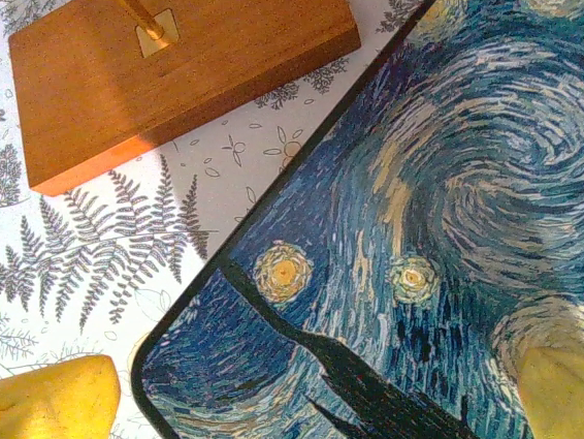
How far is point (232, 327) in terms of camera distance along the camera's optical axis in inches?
4.58

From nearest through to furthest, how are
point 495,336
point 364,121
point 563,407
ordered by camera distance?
point 563,407, point 495,336, point 364,121

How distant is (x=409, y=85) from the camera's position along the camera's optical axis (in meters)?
0.117

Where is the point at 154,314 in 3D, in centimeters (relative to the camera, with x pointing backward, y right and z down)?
(-22.2, -7.5, 5.2)

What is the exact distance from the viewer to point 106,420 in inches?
3.62

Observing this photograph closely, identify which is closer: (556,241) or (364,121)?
(556,241)

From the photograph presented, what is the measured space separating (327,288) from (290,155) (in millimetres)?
122

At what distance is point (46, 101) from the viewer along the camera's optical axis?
0.850 feet

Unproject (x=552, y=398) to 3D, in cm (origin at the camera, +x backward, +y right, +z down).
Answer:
(-7.9, 5.3, 3.7)

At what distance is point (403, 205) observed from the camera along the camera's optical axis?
0.360 feet

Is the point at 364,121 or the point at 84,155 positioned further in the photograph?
the point at 84,155

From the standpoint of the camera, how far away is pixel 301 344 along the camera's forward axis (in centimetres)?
10.9

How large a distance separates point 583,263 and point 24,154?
31.8cm

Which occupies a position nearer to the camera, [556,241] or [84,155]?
[556,241]

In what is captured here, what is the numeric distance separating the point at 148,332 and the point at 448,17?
20.2 centimetres

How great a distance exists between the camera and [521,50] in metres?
0.110

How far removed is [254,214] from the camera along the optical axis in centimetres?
12.3

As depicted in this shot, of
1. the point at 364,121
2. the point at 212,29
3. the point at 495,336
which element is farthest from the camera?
the point at 212,29

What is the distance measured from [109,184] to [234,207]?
87 mm

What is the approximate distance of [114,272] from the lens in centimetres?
23.6

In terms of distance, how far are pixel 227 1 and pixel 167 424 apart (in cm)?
22.0

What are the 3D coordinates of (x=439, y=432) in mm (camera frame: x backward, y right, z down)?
(-95, 36, 52)

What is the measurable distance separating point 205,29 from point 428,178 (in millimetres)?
182
